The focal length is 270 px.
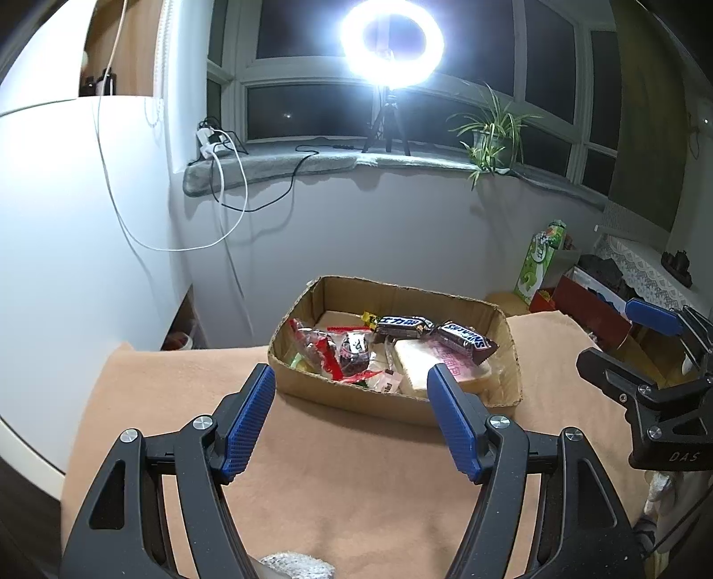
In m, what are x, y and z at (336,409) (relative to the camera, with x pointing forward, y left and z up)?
(0.277, 0.017, -0.121)

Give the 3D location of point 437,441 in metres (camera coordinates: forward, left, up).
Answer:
(0.246, -0.089, -0.150)

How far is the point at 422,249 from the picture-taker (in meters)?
0.76

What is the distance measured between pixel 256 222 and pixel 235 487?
592 mm

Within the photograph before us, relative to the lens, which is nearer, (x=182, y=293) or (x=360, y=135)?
(x=182, y=293)

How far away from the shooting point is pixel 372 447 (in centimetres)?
24.1

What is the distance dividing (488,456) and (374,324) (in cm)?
31.3

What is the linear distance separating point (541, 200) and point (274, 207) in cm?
84.2

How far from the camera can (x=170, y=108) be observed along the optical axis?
1.415 feet

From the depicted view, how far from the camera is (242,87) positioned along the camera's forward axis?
95.3cm

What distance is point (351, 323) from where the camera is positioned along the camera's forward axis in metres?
0.39

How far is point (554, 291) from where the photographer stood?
72.1 centimetres

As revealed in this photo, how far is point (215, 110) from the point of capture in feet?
2.96

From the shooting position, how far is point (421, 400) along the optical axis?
0.22 metres

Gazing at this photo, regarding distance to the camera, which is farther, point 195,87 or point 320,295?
point 195,87

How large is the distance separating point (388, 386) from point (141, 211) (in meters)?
0.55

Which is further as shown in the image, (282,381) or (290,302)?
(290,302)

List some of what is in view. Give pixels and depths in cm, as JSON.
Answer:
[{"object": "shallow cardboard box", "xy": [505, 351], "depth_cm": 28.7}, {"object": "tan-covered table", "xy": [357, 481], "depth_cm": 21.1}]
